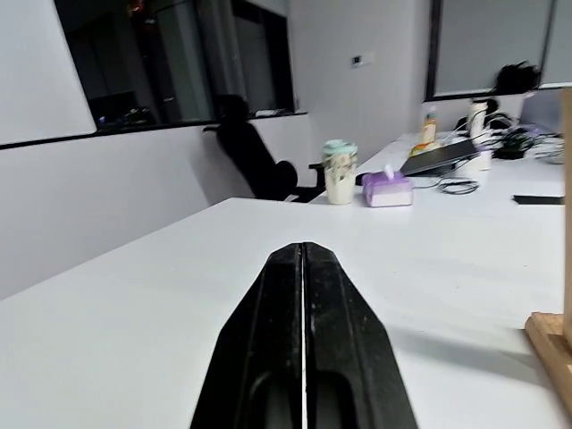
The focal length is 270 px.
How far from the camera would you say the mint-green lid at pixel x=334, y=147 is, in cm?
63.8 cm

For a two-finger grasp, how wide is the small purple tissue box, in cm?
6.8 cm

What's the depth to the small purple tissue box, in cm?
63.0 cm

